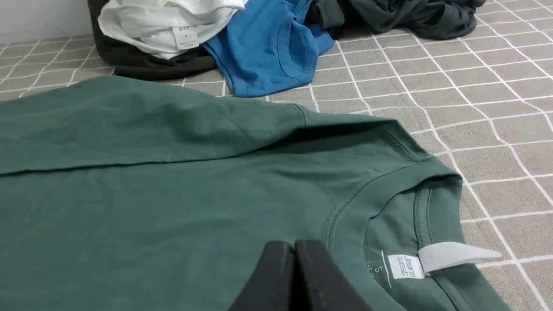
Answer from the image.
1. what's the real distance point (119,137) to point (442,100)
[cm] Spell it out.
thirty-two centimetres
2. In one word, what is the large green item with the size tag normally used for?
Wearing
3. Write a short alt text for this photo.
A dark green garment lies on a grey surface with white grid lines, with white, blue and black fabric behind it.
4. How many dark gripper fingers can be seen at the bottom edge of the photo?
Two dark gripper fingers can be seen at the bottom edge.
